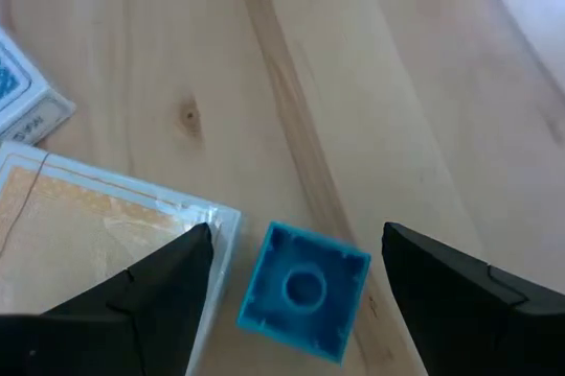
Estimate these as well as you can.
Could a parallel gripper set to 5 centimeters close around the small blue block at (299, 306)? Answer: yes
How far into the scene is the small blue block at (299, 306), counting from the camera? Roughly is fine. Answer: 0.11 meters
